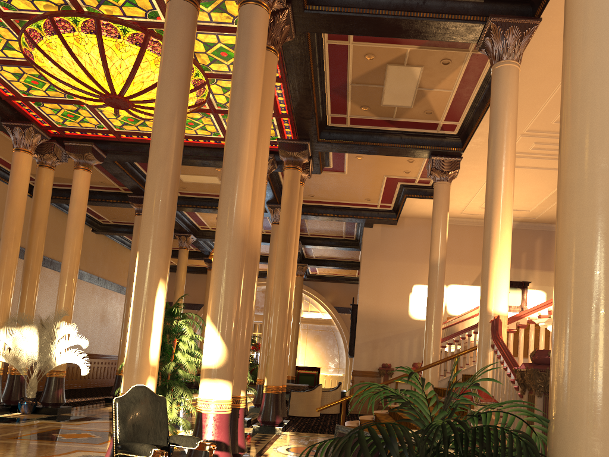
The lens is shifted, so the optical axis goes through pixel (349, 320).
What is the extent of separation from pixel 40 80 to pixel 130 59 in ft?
8.84

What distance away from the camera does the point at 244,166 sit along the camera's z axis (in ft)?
18.6

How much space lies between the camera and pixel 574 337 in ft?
6.90

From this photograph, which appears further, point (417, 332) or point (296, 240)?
point (417, 332)

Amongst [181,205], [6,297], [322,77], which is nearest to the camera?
[322,77]

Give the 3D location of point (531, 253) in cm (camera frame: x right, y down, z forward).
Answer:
(584, -213, 1631)

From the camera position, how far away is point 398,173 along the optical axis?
12717 millimetres

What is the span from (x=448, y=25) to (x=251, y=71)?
2.83 m

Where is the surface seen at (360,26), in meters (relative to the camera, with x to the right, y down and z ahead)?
(0.14, -3.94, 6.93)

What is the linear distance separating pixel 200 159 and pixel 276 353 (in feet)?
16.7

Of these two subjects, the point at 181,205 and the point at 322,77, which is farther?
the point at 181,205

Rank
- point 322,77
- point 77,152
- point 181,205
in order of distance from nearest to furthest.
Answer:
point 322,77 → point 77,152 → point 181,205

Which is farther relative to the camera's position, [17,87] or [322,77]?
[17,87]

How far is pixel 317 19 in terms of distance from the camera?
6.85 metres

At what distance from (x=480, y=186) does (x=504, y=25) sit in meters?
7.13

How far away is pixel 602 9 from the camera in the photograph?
2195 mm

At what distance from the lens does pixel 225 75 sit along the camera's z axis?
8.82 metres

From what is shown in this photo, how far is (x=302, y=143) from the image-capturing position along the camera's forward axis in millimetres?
10490

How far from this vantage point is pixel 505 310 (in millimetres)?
6365

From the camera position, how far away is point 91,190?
15450mm

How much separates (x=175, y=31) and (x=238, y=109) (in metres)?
1.16

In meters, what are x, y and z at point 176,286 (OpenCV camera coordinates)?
(-6.14, -1.24, 18.75)

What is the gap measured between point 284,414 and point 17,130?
8.02 meters
